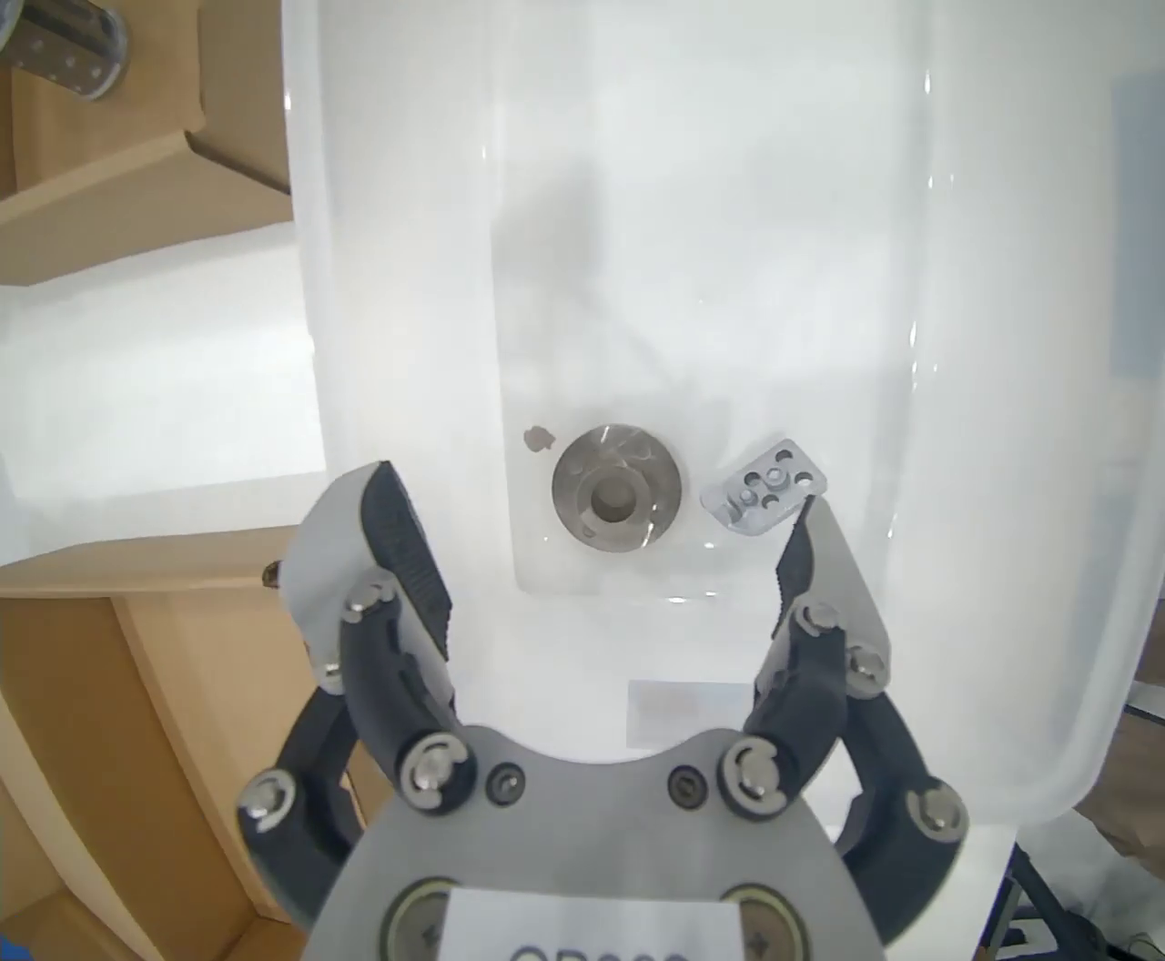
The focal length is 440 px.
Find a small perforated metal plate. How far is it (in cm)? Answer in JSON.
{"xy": [764, 485], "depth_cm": 18.1}
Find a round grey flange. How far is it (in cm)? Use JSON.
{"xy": [615, 500], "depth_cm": 18.9}
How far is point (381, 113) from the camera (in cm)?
16.5
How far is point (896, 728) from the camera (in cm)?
7.4
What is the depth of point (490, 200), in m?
0.169
